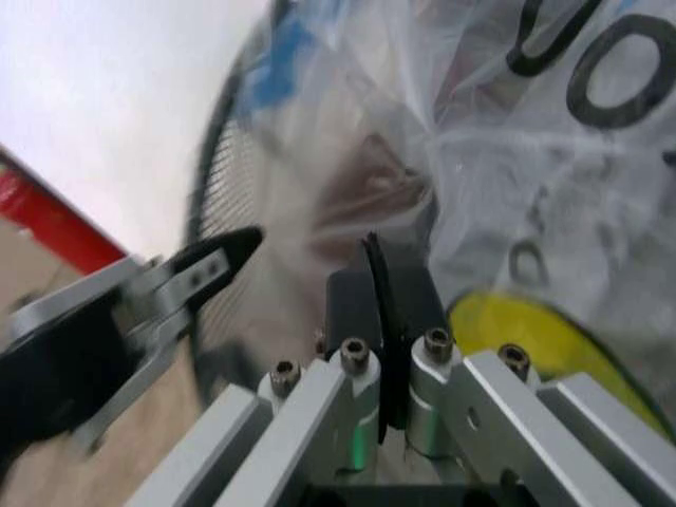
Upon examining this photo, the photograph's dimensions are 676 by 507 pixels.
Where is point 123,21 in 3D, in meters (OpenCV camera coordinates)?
(-0.249, -0.208, 0.400)

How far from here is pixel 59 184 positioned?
2.059 feet

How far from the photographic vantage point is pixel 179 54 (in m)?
0.413

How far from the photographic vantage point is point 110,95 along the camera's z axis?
0.473 m

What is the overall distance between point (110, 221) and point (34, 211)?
16.1cm

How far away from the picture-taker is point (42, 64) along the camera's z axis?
462 millimetres

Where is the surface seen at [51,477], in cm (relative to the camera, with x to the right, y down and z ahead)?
(-68.8, 40.1, 82.8)

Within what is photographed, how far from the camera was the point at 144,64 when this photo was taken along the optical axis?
0.432 m

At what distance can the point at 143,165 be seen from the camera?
0.549 metres

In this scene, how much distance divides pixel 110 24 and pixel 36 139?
0.279 m

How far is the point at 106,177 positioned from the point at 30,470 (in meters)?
0.709

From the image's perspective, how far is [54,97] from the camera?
0.495 metres

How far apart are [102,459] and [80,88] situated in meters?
0.610

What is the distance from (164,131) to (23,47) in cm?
18.4

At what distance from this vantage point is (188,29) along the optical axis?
391 millimetres

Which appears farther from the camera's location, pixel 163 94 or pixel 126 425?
pixel 126 425

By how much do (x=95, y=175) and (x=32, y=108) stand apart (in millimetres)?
108

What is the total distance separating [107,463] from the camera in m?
0.750

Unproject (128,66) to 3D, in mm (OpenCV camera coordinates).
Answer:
(-265, -184, 437)
